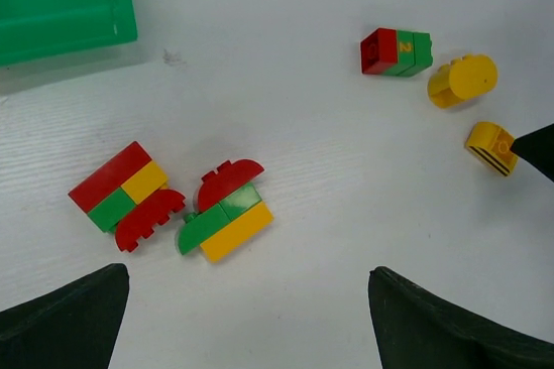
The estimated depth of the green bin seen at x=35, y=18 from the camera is 25.7 centimeters.
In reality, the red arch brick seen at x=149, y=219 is 2.0 centimeters wide.
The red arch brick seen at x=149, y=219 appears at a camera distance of 29.7 centimeters.
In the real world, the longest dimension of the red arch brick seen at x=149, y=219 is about 5.9 centimeters.
